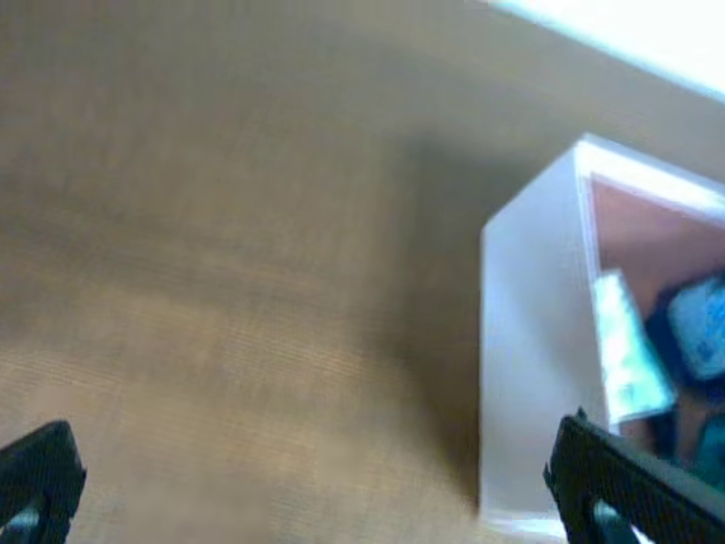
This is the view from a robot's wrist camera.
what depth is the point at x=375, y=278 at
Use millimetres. The point at x=375, y=278 sits about 308mm away.
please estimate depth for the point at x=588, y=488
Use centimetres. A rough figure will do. Maybe 9cm.
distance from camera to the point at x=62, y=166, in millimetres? The depth is 264mm.
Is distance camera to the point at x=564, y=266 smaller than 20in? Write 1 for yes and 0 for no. 1
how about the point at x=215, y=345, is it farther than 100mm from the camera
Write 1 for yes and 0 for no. 1
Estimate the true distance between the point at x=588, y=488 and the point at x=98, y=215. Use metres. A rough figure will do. Roughly 0.26m in a straight line.
